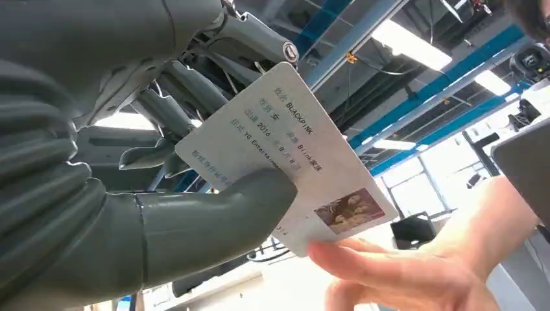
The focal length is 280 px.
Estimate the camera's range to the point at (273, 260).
16.8 inches
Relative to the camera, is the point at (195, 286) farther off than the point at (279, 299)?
yep
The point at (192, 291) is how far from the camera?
25.6 inches
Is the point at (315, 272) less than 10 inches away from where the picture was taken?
nope
